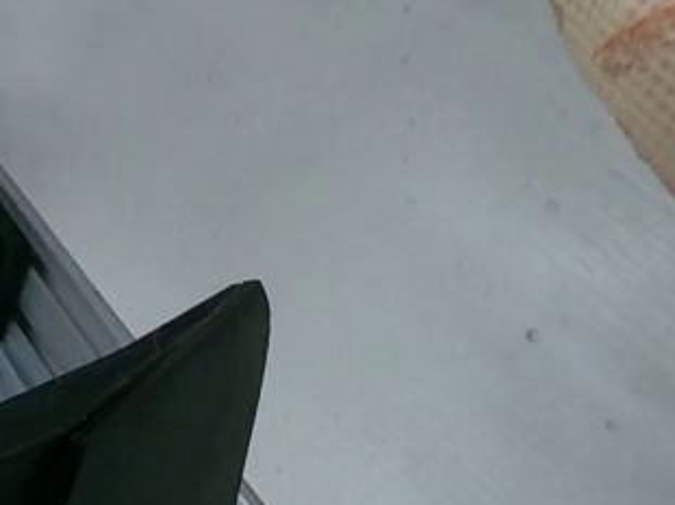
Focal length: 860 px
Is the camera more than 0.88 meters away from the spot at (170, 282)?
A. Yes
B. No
B
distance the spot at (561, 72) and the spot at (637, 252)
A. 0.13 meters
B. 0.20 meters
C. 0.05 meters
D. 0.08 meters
C
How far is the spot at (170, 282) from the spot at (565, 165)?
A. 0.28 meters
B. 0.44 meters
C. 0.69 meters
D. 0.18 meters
D
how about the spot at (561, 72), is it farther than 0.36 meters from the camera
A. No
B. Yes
A
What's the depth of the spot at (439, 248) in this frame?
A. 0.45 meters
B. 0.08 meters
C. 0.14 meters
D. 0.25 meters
D
